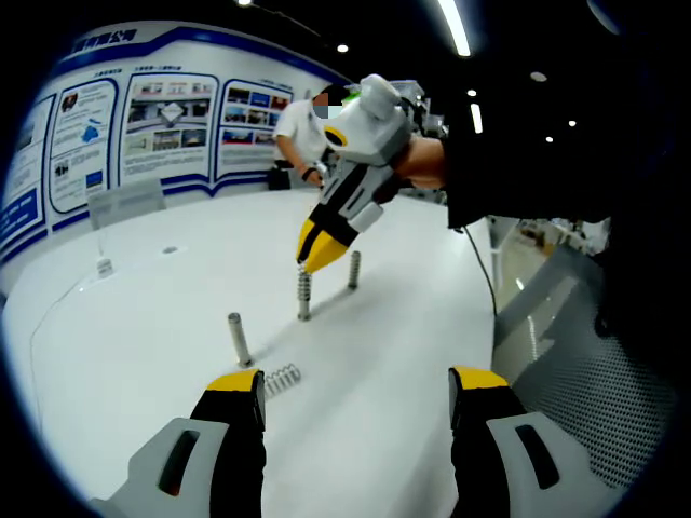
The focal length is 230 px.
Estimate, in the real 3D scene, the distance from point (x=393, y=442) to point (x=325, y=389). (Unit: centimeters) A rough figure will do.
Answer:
~8 centimeters
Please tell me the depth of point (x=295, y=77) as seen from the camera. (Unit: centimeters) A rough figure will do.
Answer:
It's about 207 centimeters away.
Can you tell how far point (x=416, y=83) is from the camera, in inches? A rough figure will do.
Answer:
Maybe 69 inches.
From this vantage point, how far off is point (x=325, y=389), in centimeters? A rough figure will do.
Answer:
About 19 centimeters from the camera.
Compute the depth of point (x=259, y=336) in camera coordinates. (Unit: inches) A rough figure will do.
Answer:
9 inches from the camera.
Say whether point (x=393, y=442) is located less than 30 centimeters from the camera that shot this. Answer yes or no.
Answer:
yes
